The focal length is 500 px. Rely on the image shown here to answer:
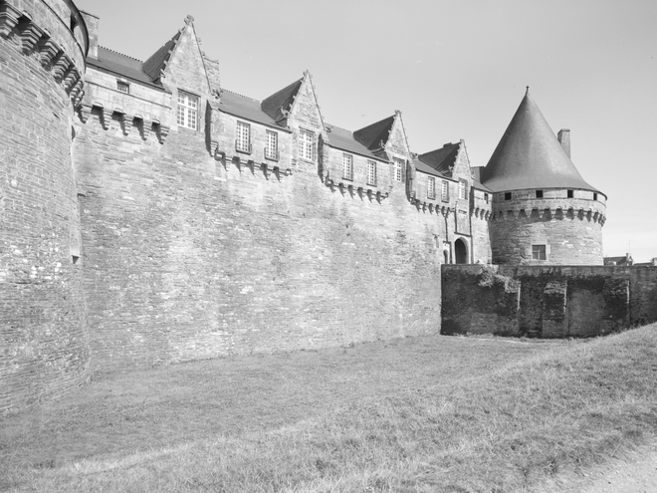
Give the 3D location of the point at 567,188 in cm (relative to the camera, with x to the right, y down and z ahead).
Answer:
(1675, -404, 3520)

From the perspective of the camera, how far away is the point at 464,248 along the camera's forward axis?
3587 cm

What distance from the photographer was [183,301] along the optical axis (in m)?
19.0

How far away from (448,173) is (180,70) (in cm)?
1981

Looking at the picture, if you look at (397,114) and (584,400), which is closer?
(584,400)

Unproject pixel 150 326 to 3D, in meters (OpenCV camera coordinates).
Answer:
(-6.30, 2.82, 17.89)

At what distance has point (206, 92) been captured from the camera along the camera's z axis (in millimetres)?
20927

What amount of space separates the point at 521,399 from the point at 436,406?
1643 mm

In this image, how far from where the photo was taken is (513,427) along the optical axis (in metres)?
8.25

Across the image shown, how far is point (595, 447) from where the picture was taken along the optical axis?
692 centimetres

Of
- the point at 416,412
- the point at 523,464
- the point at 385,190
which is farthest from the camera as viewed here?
the point at 385,190

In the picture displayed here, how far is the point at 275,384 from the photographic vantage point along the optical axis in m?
15.0

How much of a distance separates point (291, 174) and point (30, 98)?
40.7 feet

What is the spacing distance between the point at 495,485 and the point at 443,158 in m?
31.7

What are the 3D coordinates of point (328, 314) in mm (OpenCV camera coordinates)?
(-23, 3296, 24531)

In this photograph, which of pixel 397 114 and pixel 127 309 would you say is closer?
pixel 127 309

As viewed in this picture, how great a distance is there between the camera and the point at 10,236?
1159 cm

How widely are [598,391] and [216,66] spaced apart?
63.2 ft

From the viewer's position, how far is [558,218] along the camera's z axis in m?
35.3

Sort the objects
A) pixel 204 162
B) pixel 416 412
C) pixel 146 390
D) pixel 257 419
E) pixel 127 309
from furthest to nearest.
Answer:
pixel 204 162
pixel 127 309
pixel 146 390
pixel 257 419
pixel 416 412

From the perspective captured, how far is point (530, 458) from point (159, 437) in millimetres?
6991

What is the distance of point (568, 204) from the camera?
115 feet
